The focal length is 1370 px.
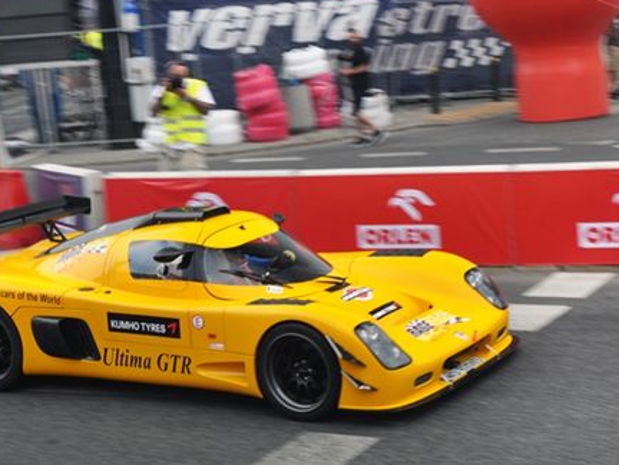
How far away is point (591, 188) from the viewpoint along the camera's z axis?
12.7 meters

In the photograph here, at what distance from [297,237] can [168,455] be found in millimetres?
5515

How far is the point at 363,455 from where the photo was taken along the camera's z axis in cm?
841

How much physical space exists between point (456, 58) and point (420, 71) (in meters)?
0.76

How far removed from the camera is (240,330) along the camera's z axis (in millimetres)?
9260

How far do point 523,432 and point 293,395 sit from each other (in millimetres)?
1605

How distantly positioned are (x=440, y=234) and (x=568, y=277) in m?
1.39

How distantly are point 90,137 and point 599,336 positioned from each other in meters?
17.3

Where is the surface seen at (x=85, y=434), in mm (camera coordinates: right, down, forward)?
(-1466, 1327, 9435)

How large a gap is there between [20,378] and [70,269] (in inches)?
36.0

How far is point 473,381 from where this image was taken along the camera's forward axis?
31.4ft

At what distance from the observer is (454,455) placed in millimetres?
8229

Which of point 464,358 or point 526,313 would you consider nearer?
point 464,358

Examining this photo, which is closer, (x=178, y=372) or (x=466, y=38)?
(x=178, y=372)

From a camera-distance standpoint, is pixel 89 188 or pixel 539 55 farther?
pixel 539 55

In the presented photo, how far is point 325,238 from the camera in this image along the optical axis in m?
13.9

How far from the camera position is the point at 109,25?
870 inches

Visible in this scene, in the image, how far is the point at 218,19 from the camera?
27.5 meters

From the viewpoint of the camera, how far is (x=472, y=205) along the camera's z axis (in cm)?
1319

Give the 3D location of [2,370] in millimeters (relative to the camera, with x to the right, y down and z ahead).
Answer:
(-2256, 1017, 10622)

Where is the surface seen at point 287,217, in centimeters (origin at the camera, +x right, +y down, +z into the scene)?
(-22, -16, 1409)

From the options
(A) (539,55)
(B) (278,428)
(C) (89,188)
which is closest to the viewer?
(B) (278,428)

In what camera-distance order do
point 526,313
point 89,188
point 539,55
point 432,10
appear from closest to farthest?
point 526,313 < point 89,188 < point 539,55 < point 432,10
